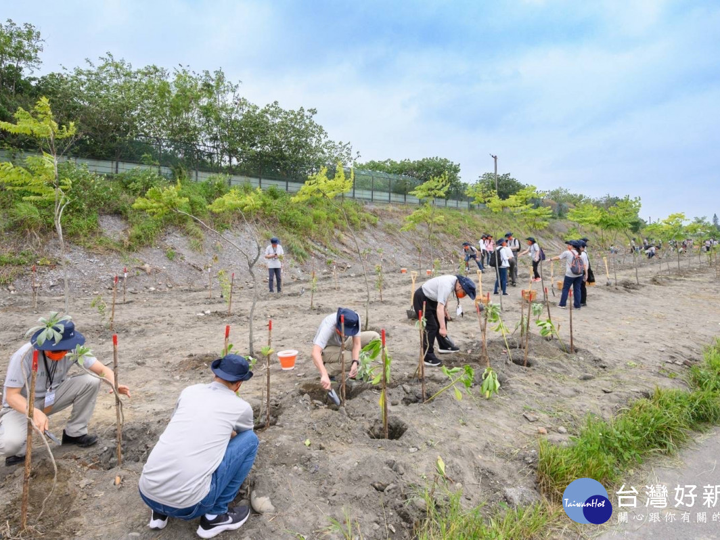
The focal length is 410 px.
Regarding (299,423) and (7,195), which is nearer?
(299,423)

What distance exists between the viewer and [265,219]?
16.9 m

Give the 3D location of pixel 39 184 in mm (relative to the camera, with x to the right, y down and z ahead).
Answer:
(-4965, -1326, 6426)

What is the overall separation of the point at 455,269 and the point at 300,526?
59.2ft

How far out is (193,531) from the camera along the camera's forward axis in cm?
243

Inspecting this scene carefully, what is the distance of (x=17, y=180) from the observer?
246 inches

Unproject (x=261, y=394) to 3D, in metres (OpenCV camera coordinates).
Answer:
(-1.02, 1.28, 4.29)

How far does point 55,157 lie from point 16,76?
12.6m

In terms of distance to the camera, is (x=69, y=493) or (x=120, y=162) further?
(x=120, y=162)

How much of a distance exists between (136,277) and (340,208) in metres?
10.5

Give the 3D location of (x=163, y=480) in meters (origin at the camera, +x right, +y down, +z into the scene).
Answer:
(-1.06, 1.14, 2.24)

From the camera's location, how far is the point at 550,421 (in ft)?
12.8

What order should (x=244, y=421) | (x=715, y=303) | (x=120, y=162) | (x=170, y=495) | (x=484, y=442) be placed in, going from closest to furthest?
(x=170, y=495), (x=244, y=421), (x=484, y=442), (x=715, y=303), (x=120, y=162)

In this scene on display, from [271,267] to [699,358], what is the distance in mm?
8847

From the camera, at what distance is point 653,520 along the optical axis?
2794mm

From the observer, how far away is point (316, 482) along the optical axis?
283 cm

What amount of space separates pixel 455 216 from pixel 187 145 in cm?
1642

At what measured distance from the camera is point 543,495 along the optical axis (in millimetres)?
2967

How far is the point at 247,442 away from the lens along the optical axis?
2.62 meters

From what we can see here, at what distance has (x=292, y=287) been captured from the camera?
12230 millimetres

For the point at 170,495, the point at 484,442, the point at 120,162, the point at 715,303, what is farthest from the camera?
the point at 120,162

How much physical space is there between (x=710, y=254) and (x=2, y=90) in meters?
31.8

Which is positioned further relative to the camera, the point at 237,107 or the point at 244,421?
the point at 237,107
